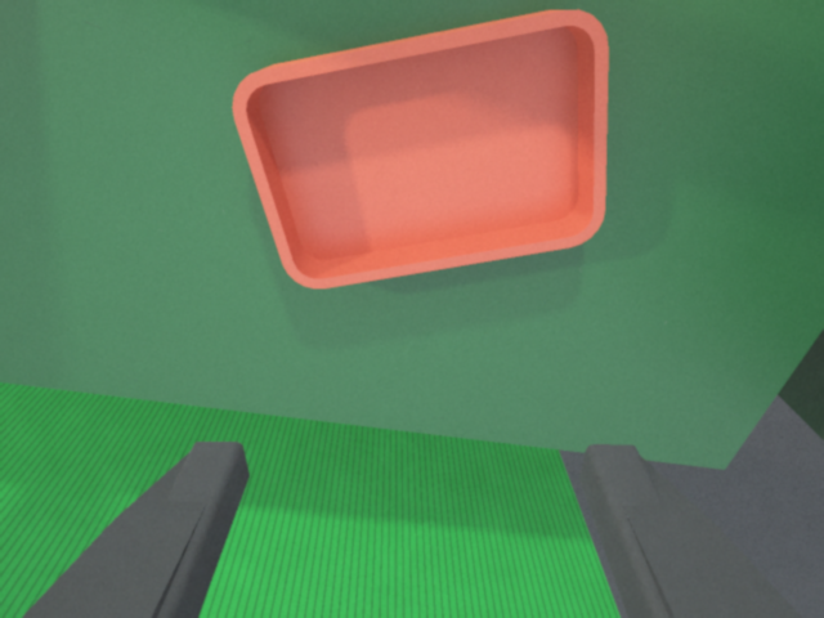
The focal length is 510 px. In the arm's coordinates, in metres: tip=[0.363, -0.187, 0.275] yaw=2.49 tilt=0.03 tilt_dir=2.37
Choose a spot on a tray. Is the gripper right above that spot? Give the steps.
Tray: at (431, 148)
Where the gripper would land: (402, 160)
Offset right in the image ~ 0.018 m
Offset up in the image ~ 0.008 m
Image right, in the arm's axes = (cos(yaw), sin(yaw)) = (cos(2.49), sin(2.49)) = (-0.795, 0.606)
Image up, in the arm's axes = (-sin(yaw), cos(yaw)) = (-0.606, -0.795)
Move = offset right * image right + offset up * image up = 0.018 * (-0.795, 0.606) + 0.008 * (-0.606, -0.795) = (-0.019, 0.005) m
Goal = tip + move = (0.363, -0.187) + (-0.019, 0.005) = (0.344, -0.182) m
Distance to move = sqrt((-0.019)**2 + 0.005**2) = 0.01965 m
Lined up (within 0.02 m)? 0.01965 < 0.02, so yes
